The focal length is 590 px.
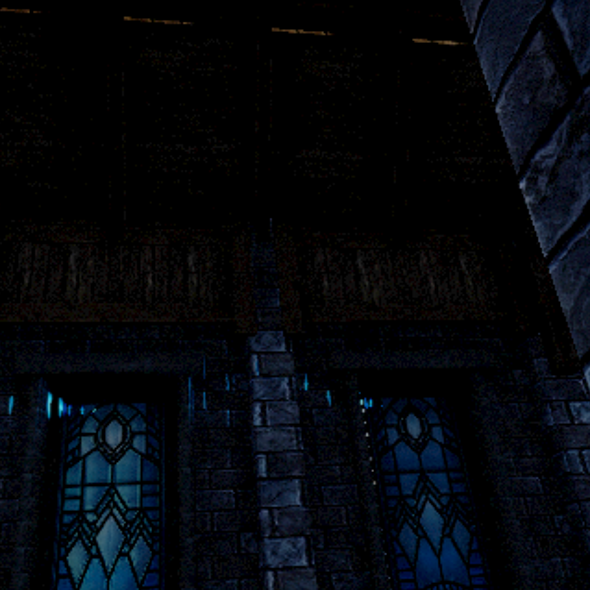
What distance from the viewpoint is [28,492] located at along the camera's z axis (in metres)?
4.73

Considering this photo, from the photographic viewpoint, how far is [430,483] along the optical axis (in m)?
5.83

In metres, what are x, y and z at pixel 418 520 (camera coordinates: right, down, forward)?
(1.18, 2.20, 5.62)

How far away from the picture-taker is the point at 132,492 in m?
5.23

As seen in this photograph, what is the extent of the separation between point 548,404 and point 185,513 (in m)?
3.73

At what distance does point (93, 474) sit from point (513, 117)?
199 inches

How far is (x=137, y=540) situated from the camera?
5032mm

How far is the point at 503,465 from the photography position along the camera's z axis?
5701mm

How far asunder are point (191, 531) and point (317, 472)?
1284 mm

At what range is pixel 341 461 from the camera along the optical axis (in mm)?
5530

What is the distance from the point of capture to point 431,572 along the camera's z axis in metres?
5.40

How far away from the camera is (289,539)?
4817mm

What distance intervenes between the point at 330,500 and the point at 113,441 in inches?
83.0

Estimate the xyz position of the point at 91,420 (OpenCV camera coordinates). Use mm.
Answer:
(-1971, 1237, 5497)

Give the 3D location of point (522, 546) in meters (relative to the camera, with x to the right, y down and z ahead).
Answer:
(2.04, 2.31, 5.33)

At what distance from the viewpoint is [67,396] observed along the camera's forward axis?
5.57m

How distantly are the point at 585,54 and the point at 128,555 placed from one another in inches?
202
